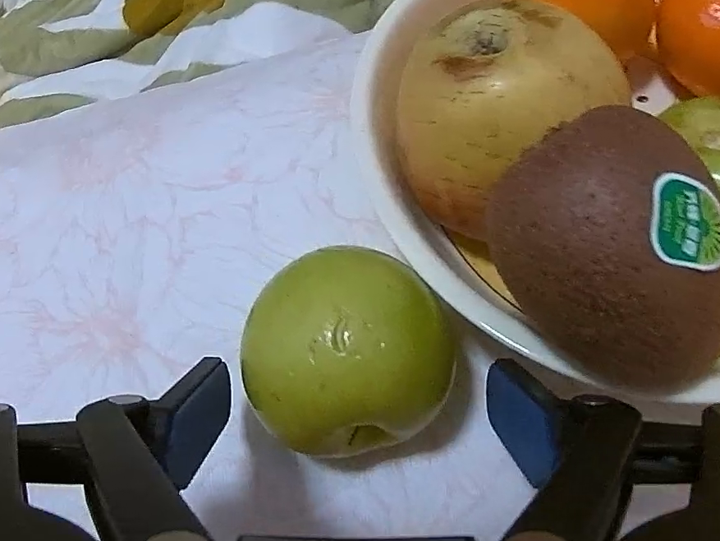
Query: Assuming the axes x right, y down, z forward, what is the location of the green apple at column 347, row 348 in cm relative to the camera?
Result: (-0.1, 2.8, 13.7)
